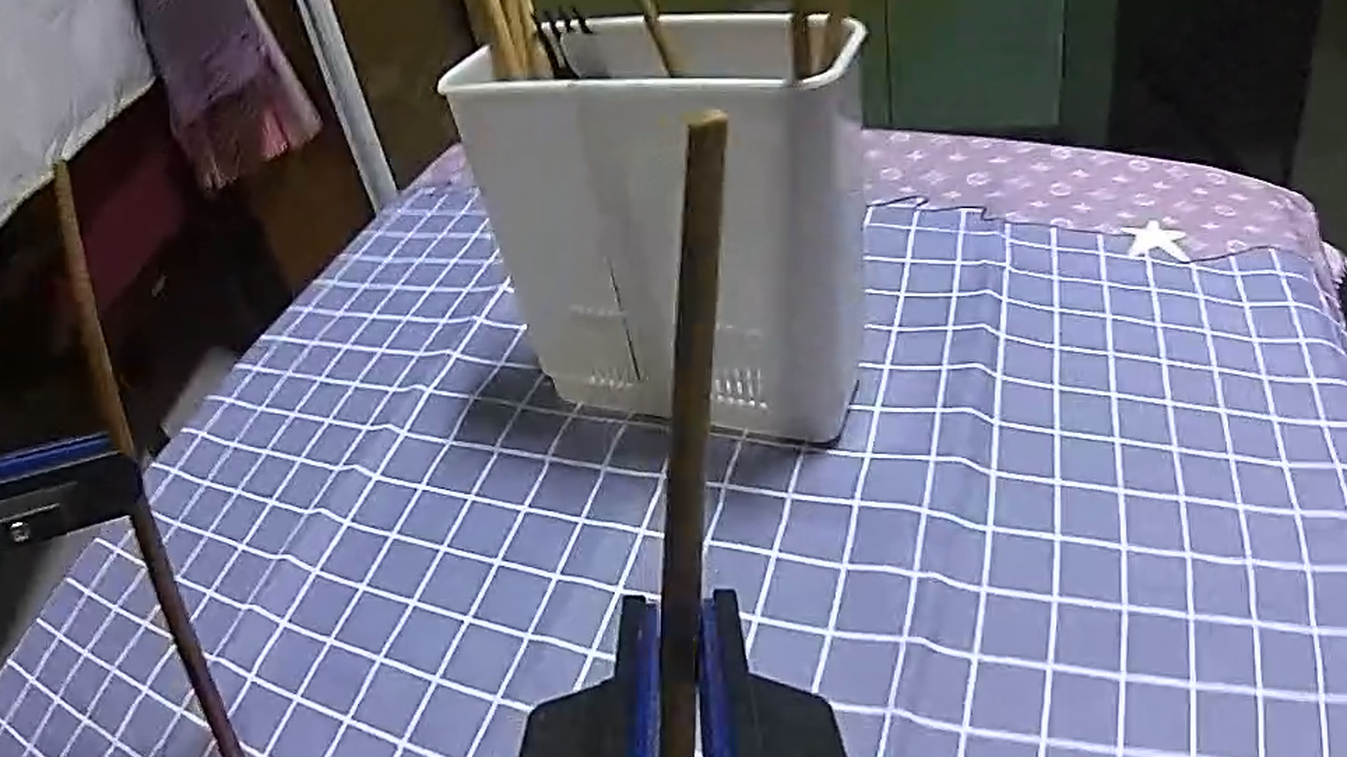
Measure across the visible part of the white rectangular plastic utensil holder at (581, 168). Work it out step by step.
Real span ≈ 15.2 cm
Edges: (651, 44), (653, 414)
Span in the image = sqrt((653 - 651)^2 + (414 - 44)^2) = 370 px
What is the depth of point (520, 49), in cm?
31.1
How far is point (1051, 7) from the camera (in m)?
1.553
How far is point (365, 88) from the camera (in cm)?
129.8
